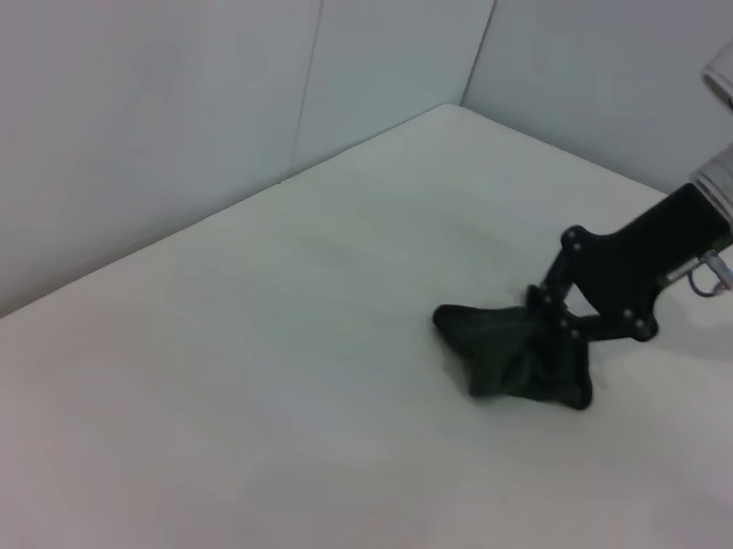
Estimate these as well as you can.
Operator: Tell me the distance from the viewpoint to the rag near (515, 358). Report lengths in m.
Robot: roughly 0.490 metres
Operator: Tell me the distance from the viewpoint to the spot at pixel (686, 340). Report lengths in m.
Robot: roughly 0.598 metres
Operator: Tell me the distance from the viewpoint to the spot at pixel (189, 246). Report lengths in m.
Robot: roughly 0.536 metres
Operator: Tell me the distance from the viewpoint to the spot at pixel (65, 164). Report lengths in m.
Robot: roughly 0.426 metres
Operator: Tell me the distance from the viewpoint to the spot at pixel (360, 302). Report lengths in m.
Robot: roughly 0.533 metres
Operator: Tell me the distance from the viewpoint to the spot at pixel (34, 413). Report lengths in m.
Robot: roughly 0.383 metres
